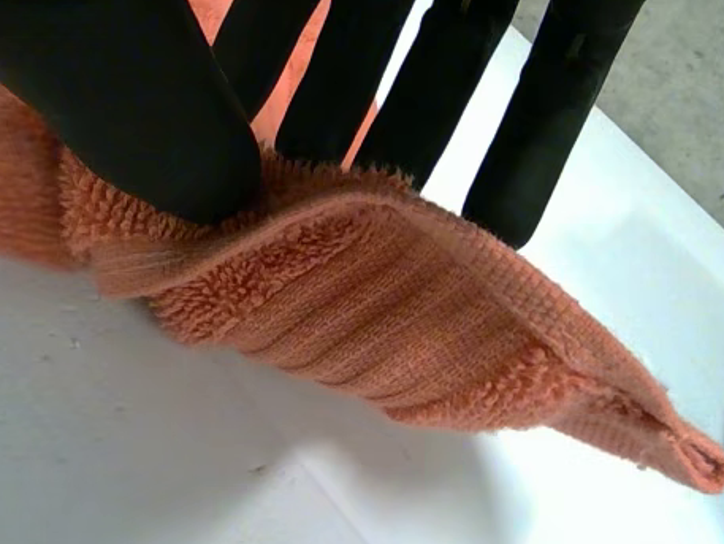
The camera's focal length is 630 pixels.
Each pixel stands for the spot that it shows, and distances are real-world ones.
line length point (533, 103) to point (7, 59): 92 mm
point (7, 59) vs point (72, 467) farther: Point (72, 467)
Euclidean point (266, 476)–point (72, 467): 37 mm
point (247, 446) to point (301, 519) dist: 17 mm
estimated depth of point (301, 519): 122 mm
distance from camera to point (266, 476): 122 mm
